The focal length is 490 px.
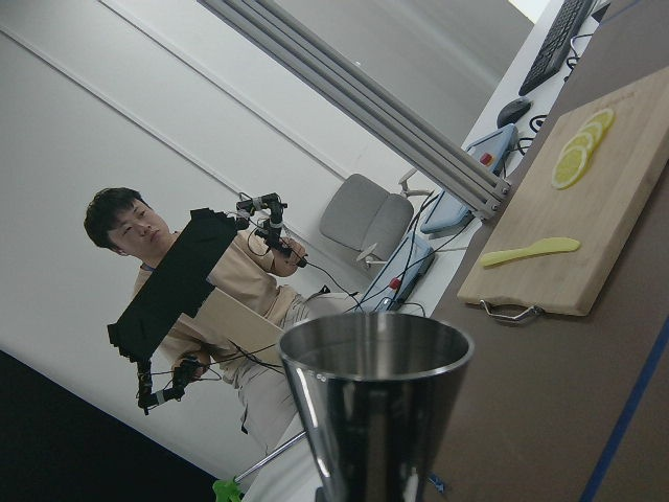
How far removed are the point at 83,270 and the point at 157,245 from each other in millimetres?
945

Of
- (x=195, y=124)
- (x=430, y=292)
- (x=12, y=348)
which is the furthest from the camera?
(x=195, y=124)

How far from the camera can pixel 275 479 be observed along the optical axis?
1213 millimetres

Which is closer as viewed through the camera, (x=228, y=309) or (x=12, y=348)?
(x=228, y=309)

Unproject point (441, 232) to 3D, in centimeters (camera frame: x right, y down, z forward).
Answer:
(27.2, -5.4, 123.9)

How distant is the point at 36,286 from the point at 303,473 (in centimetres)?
183.6

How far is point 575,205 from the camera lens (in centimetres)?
56.3

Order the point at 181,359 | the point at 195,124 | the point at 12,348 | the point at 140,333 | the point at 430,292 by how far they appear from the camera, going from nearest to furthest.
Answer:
the point at 430,292, the point at 140,333, the point at 181,359, the point at 12,348, the point at 195,124

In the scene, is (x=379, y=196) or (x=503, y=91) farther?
(x=379, y=196)

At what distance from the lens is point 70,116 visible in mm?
2396

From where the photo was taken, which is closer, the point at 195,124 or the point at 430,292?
the point at 430,292

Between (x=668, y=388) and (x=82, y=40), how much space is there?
9.310 feet

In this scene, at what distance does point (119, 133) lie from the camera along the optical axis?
2.452m

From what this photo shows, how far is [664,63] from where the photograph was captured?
23.96 inches

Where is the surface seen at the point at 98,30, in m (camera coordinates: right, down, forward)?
(-1.203, -1.135, 2.466)

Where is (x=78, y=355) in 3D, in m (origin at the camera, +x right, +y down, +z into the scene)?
(-1.220, 0.483, 2.313)

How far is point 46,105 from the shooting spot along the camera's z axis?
7.783 ft

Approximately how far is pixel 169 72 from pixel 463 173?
2239 mm

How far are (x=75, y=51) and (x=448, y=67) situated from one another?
1.981m

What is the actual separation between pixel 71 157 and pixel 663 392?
2.609 m

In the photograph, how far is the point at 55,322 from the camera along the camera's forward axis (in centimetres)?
230.0

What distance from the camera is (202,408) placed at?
240.7cm

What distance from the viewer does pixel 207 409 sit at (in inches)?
95.01
